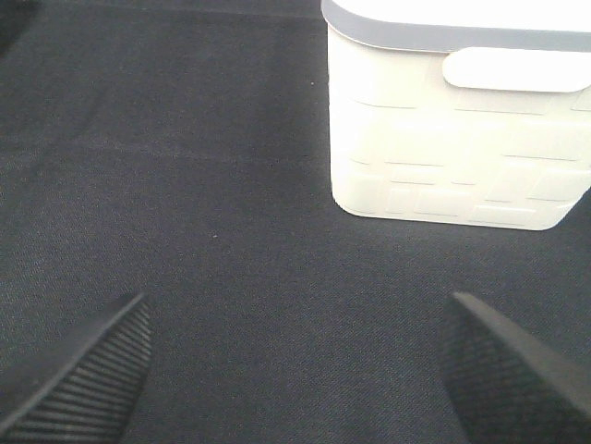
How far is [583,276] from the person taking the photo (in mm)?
331

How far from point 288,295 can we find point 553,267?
192 millimetres

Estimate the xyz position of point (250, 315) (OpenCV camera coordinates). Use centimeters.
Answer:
(-3.1, 7.5, 31.6)

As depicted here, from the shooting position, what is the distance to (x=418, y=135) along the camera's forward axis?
26.7 cm

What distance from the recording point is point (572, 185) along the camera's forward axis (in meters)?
0.29

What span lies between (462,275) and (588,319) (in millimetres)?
83

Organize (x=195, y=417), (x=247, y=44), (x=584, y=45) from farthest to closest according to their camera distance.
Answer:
1. (x=247, y=44)
2. (x=195, y=417)
3. (x=584, y=45)

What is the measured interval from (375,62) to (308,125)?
0.21 meters

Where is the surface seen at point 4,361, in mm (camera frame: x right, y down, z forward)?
(-187, 100, 300)

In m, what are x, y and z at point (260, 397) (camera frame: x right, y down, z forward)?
(-0.021, 0.116, 0.283)

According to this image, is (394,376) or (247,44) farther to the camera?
(247,44)

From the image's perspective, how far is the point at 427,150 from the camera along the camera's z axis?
278 mm

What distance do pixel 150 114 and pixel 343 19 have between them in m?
0.28

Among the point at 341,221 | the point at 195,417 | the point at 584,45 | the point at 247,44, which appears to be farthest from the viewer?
the point at 247,44

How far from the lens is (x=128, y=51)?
0.51 meters

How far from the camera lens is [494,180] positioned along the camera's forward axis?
29.8 cm

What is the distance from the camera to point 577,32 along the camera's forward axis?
0.20 m

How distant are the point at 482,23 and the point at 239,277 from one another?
0.729ft

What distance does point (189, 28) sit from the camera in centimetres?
53.7

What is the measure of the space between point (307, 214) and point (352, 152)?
0.304ft

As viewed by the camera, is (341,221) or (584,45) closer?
(584,45)

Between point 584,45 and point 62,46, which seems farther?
point 62,46

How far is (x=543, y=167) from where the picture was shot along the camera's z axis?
282 mm
